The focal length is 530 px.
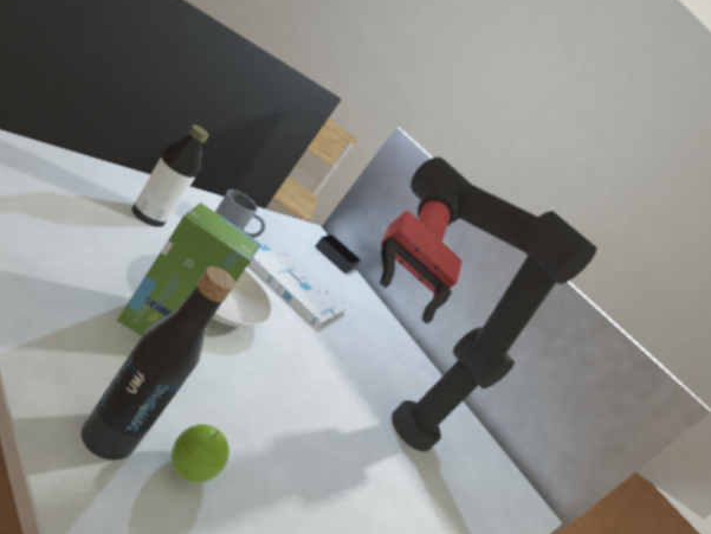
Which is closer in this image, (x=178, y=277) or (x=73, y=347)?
(x=73, y=347)

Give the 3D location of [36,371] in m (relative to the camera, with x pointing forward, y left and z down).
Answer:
(0.572, 0.343, 0.112)

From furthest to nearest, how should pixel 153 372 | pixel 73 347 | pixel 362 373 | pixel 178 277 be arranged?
pixel 362 373 > pixel 178 277 > pixel 73 347 > pixel 153 372

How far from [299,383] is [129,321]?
0.938 ft

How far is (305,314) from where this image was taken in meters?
1.049

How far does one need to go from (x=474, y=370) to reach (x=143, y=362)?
54.7 centimetres

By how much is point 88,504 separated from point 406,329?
36.91 inches

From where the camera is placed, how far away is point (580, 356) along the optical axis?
1095 millimetres

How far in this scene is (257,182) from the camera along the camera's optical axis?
1.615 m

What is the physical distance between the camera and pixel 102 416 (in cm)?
52.7

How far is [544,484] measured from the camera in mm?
1102

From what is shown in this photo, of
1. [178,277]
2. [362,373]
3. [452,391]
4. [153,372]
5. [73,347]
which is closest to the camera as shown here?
[153,372]

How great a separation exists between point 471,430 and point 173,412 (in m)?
0.688

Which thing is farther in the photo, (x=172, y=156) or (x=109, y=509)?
(x=172, y=156)

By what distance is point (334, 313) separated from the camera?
1.105 metres

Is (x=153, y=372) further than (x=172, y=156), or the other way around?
(x=172, y=156)

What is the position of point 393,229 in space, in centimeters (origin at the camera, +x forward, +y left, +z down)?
(66.8, -4.7, -4.7)

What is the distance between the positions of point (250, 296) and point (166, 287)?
0.871ft

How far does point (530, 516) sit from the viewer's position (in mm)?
995

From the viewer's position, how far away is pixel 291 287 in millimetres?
1075

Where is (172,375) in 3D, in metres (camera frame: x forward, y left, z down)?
(0.504, 0.174, 0.103)

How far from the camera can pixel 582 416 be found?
1.077m

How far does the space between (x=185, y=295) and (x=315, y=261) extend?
0.636 meters
